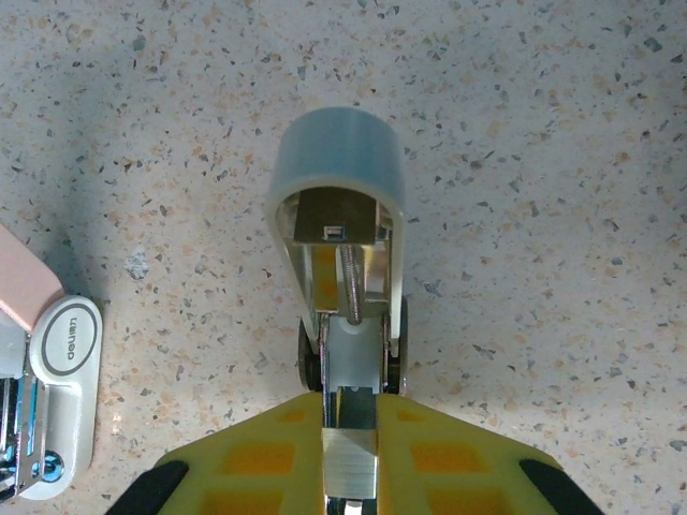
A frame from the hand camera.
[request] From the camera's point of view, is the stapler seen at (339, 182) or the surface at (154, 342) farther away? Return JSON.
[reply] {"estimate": "surface at (154, 342)"}
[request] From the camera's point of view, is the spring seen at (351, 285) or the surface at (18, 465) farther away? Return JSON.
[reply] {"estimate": "surface at (18, 465)"}
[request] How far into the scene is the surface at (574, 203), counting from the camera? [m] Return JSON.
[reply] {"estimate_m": 0.120}
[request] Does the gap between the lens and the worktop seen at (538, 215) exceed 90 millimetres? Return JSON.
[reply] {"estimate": true}
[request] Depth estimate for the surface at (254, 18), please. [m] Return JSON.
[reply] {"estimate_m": 0.129}
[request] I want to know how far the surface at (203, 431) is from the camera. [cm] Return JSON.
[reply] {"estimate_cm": 13.3}
